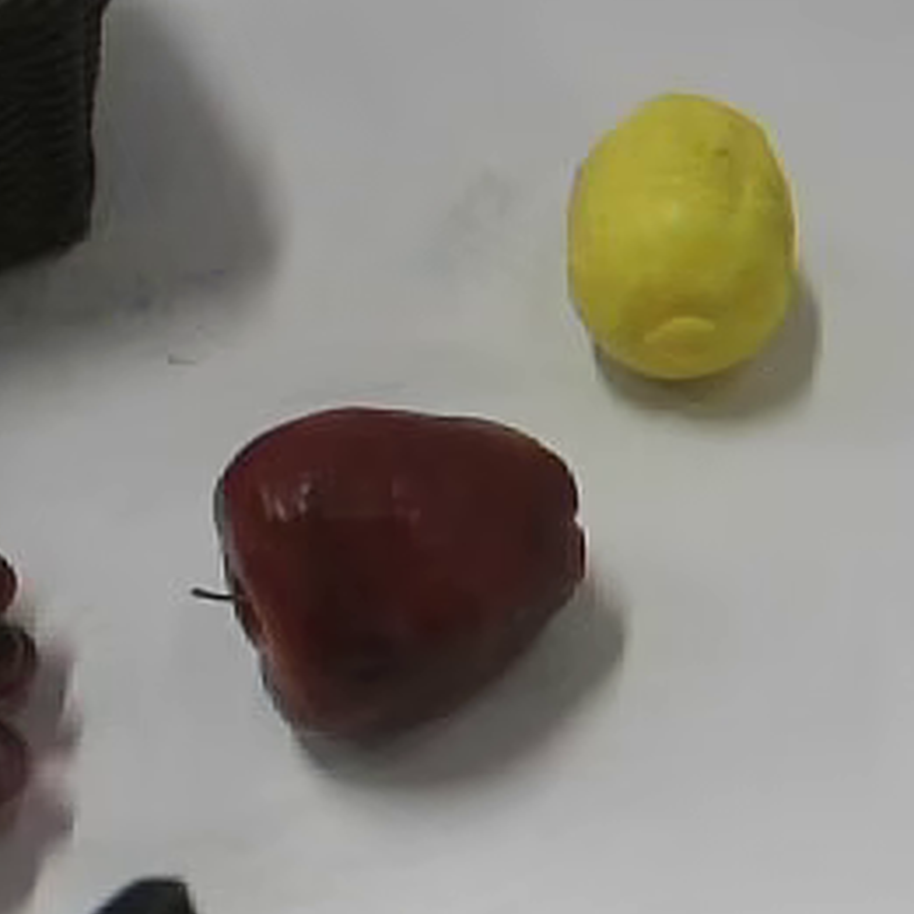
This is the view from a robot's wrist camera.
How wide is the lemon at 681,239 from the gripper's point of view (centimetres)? 5.9 centimetres
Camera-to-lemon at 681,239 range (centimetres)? 42.9 centimetres
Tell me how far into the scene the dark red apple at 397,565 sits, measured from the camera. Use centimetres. 35.6 centimetres
